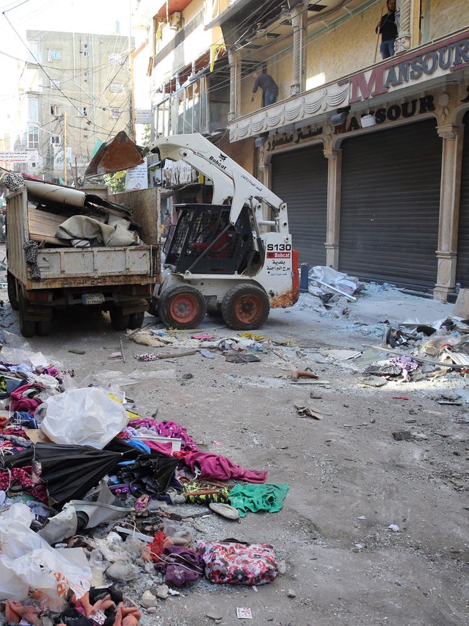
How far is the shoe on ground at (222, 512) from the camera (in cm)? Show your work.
Edges: (210, 503), (239, 519)
Physical span ≈ 22.3 cm
Span in pixels = √((239 − 210)² + (519 − 503)²) = 33 px
Focal length ≈ 610 px
Distance = focal length × physical span / span in pixels = 610 × 22.3 / 33 = 412.2 cm
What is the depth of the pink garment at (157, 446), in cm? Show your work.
Edges: (141, 441), (172, 444)
Physical span ≈ 25.2 cm
Span in pixels = √((172 − 141)² + (444 − 441)²) = 31 px
Distance = focal length × physical span / span in pixels = 610 × 25.2 / 31 = 495.9 cm
